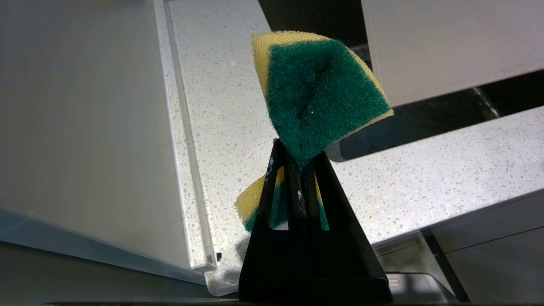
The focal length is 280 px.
distance from camera to the bench at (425, 170)? Use a full sentence.
Answer: The camera is separated from the bench at (425, 170) by 0.327 m.
If I'm looking through this camera, how far away is point (473, 174)? Use a full sentence.
Answer: The distance between the lens and point (473, 174) is 0.322 m.
What is the depth value of point (449, 154)? Use a full sentence.
Answer: The camera sees point (449, 154) at a depth of 0.335 m.
If you stretched a string from point (463, 188) straight to the bench at (425, 170), how long would it be? Use a full sentence.
Answer: In the real scene, point (463, 188) and the bench at (425, 170) are separated by 0.045 m, point to point.
How far does point (448, 148) lie from the point of view of this shot? Use a full sentence.
Answer: Point (448, 148) appears at a camera distance of 0.339 m.
Estimate how far from the lens point (502, 140) is. Use a full sentence.
Answer: Point (502, 140) sits 0.341 m from the camera.
Let me know whether point (463, 188) is farther from the camera than 0.2 m. (yes/no)
Answer: Yes
How far is point (463, 152) from me, looking through this camera? Use a full sentence.
Answer: The camera is separated from point (463, 152) by 0.335 m.
